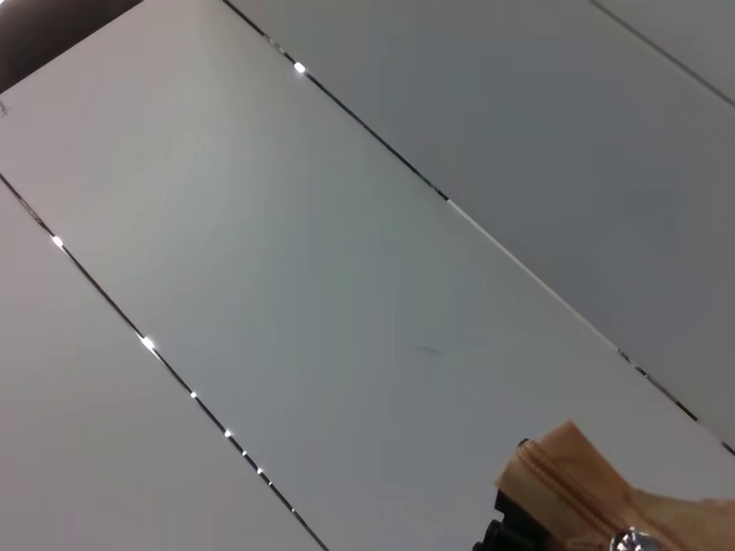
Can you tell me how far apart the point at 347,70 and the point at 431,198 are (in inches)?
7.54

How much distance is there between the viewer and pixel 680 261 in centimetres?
68.2

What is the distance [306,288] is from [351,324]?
0.07 metres

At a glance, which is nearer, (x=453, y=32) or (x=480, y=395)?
(x=453, y=32)

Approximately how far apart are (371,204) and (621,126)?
355 mm

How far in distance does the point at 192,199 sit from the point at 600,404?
562 millimetres

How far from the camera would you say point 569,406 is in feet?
2.68

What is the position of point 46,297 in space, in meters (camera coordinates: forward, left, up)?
(0.844, 0.395, -0.025)

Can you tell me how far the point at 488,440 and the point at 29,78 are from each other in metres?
0.77

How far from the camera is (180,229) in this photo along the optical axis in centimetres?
88.1

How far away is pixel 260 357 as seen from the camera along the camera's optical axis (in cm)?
82.7

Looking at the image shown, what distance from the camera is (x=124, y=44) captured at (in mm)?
971

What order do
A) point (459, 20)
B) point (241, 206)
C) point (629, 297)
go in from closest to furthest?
1. point (459, 20)
2. point (629, 297)
3. point (241, 206)

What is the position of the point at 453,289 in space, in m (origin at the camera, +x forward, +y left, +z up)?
(0.861, -0.096, -0.016)

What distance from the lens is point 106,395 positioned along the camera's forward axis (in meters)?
0.81

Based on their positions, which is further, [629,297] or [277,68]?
[277,68]

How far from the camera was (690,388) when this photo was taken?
0.79 metres

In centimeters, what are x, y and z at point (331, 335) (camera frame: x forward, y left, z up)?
(83.8, 5.3, -7.1)

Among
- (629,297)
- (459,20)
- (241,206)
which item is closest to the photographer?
(459,20)

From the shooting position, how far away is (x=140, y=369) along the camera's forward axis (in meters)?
0.82

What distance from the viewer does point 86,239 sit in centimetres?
87.4

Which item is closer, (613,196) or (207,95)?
(613,196)

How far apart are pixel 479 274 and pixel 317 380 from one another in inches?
9.42
